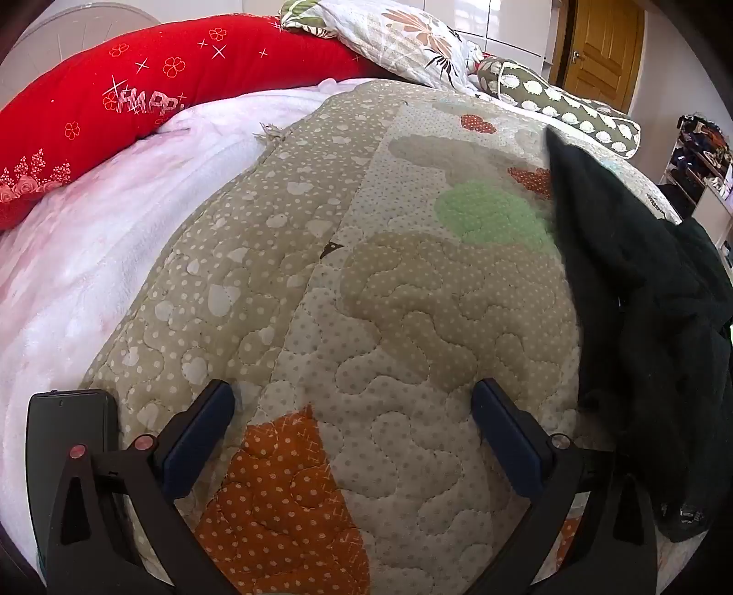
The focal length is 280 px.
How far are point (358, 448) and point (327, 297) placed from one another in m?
0.07

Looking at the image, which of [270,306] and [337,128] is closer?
[270,306]

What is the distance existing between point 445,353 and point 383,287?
42 millimetres

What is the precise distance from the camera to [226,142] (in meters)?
0.24

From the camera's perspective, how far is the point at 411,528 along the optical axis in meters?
0.07

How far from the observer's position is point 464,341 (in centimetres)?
11.3

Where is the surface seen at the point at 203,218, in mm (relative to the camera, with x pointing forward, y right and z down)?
(161, -97, -53)

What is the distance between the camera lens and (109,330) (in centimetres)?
11.4

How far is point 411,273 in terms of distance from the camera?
135 mm

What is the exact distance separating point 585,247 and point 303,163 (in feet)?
0.70

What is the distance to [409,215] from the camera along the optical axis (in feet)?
0.53

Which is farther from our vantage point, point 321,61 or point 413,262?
point 321,61

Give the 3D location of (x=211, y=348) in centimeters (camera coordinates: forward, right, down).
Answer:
(11.0, -6.0, 2.1)

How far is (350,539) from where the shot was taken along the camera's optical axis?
0.07 meters

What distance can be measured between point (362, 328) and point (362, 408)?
34 millimetres

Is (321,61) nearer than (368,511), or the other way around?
(368,511)

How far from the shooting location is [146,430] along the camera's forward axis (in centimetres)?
8.6

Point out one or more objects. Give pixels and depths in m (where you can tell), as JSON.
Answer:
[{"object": "red pillow", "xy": [151, 87]}, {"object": "quilt", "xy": [412, 348], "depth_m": 0.111}]
